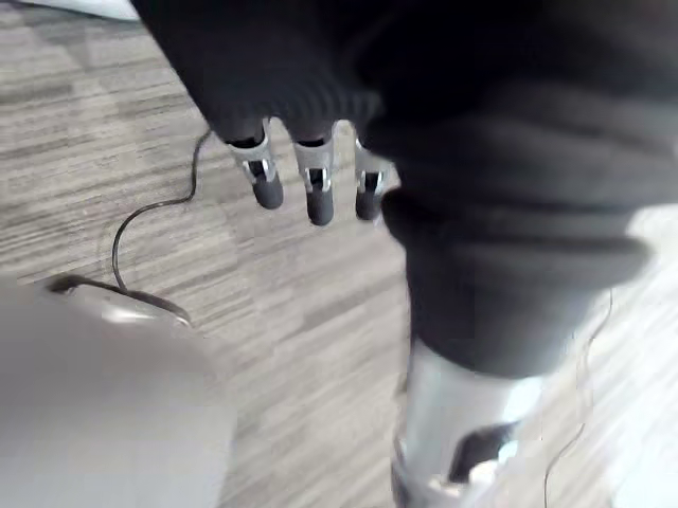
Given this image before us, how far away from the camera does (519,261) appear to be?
0.213 feet

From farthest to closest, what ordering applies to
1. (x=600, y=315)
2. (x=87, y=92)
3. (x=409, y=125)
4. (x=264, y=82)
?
(x=600, y=315) → (x=87, y=92) → (x=264, y=82) → (x=409, y=125)

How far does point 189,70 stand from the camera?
86 millimetres

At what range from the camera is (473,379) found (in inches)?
3.60

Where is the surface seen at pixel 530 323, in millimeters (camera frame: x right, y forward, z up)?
(45, 79, -15)

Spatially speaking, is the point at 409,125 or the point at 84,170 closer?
the point at 409,125

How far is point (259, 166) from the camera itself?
16.0 cm

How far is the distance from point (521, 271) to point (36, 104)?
61.8cm

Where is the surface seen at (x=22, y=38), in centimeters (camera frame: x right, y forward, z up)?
(-42.9, 40.4, 29.7)

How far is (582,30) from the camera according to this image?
0.135 feet

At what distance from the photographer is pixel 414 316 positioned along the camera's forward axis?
0.089 metres

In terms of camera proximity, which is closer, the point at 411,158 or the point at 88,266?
the point at 411,158

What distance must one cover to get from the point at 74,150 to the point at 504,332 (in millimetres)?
590

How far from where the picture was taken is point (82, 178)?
456 mm

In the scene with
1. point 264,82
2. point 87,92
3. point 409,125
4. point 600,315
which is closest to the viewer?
point 409,125

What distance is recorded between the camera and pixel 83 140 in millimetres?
450

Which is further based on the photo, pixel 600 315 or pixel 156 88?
pixel 600 315

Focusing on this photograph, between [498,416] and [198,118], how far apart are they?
566 mm

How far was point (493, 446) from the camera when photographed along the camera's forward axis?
0.104 metres

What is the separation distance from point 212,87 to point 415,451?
0.136 metres

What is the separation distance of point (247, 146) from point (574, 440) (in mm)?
1339

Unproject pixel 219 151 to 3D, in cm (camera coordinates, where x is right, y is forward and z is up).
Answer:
(-19.1, 47.2, 16.6)
